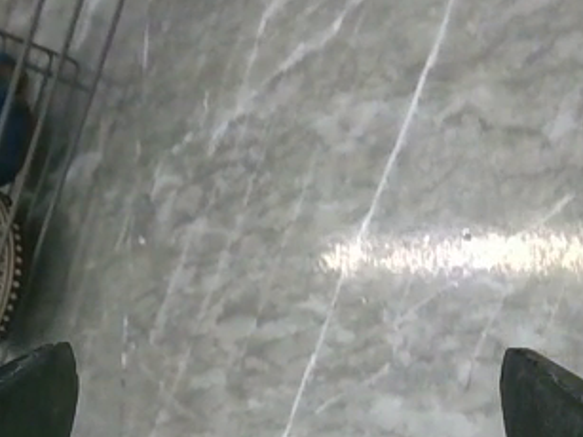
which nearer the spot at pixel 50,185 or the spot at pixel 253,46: The spot at pixel 253,46
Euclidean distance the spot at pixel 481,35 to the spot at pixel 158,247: 212 mm
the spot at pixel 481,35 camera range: 326 mm
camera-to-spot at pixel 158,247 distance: 429 mm
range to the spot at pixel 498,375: 297 mm
